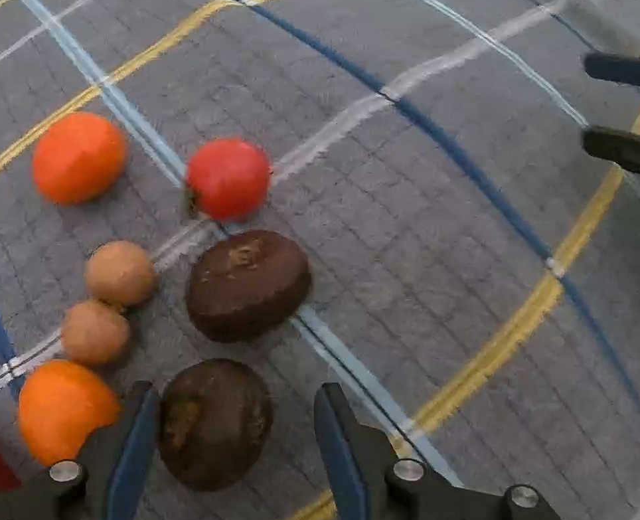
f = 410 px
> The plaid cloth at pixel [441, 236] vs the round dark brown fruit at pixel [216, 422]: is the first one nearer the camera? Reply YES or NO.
NO
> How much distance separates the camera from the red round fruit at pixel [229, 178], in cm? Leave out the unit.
14
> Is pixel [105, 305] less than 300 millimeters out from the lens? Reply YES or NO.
YES
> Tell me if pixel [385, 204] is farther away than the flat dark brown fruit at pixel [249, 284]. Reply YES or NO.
YES
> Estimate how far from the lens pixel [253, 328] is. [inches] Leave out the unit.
5
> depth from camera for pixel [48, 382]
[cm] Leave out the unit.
10
